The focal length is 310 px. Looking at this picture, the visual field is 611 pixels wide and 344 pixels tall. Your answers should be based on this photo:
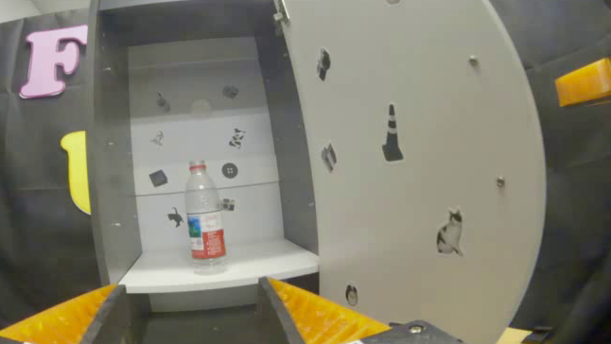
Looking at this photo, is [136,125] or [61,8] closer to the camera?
[136,125]

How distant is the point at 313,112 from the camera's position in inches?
19.39

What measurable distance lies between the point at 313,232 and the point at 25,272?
945 mm

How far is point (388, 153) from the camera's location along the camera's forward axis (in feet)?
1.093

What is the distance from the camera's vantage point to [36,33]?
69.9 cm

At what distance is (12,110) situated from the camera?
64.5 cm

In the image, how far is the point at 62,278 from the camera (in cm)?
70.3

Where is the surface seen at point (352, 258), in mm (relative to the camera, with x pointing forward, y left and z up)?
(418, -74, -138)

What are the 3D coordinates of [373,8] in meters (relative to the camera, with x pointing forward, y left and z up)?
(0.292, -0.093, 0.197)

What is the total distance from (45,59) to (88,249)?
81.6 centimetres

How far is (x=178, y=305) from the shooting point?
0.681 meters

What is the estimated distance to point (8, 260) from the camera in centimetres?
60.7

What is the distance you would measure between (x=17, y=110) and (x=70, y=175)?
14.03 inches

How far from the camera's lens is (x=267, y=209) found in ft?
2.554

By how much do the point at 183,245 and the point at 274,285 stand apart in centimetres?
63.3

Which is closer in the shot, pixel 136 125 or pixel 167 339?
pixel 167 339

